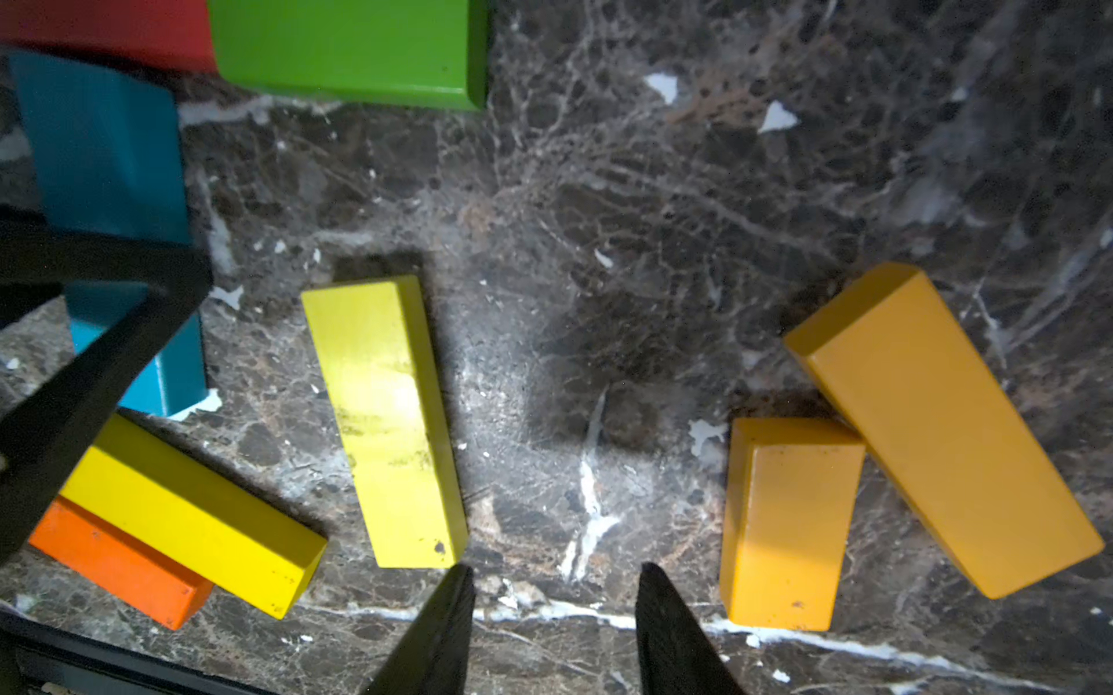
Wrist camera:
distance from the yellow-green block at (137,483) to the red block at (152,32) is roughly 5.1 inches
distance from the yellow block at (368,326) to the orange block at (794,471) is roughly 4.8 inches
Measured across, the yellow block at (368,326) comes to 1.2 inches.
